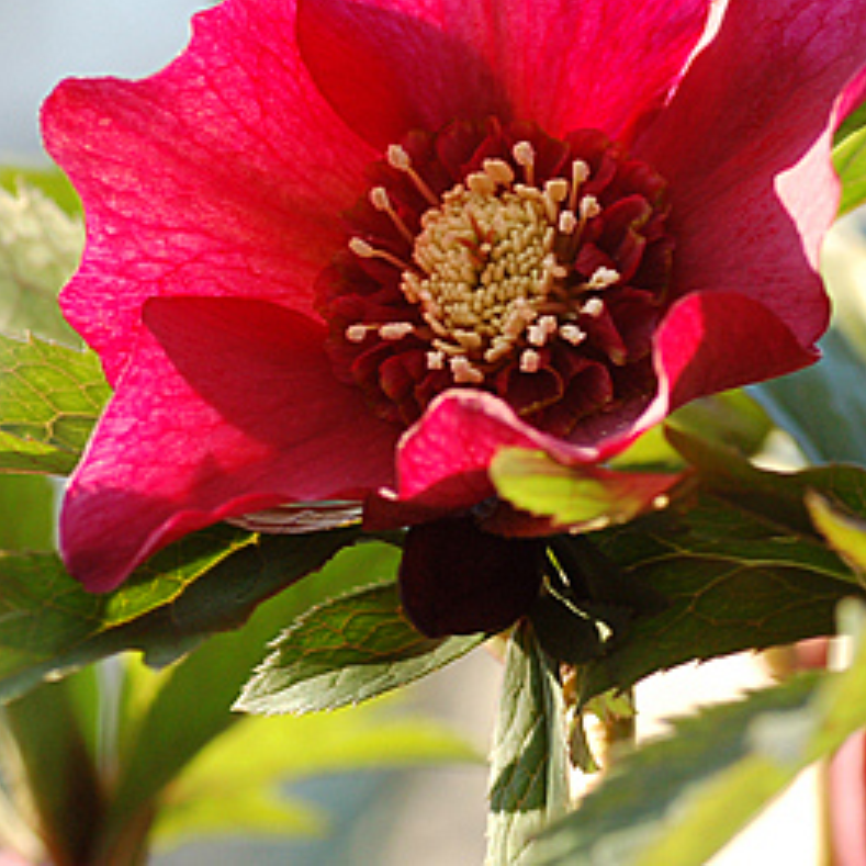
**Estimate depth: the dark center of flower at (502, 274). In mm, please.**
roughly 178 mm

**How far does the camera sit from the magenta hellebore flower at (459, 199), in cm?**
roughly 17.9 cm

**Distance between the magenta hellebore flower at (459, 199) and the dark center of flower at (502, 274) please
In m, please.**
roughly 0.006 m

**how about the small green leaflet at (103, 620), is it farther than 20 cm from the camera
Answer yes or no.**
no

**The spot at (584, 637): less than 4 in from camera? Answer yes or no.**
no

